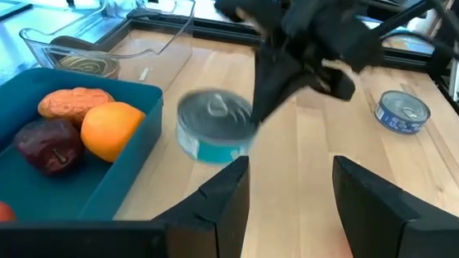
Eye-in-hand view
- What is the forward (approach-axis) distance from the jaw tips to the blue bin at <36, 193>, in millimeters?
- Around 155 mm to go.
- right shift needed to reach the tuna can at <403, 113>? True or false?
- true
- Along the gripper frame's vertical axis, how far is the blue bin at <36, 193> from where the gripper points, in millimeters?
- The up/down move of the end effector in its own frame that lines it up with the blue bin at <36, 193> is 123 mm down.
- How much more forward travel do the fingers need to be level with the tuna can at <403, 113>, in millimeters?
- It's 344 mm.
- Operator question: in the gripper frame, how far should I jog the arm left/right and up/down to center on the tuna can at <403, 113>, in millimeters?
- Aligning the claw with the tuna can at <403, 113> in the tool frame takes 232 mm to the right and 90 mm down.
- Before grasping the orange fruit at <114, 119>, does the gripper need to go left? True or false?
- true
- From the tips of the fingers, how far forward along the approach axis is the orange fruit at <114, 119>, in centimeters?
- About 19.8 cm, forward only.
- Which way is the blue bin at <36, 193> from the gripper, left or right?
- Left, judging by the image.
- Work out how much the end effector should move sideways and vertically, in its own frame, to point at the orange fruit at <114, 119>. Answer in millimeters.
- Shift 188 mm to the left and 49 mm down.
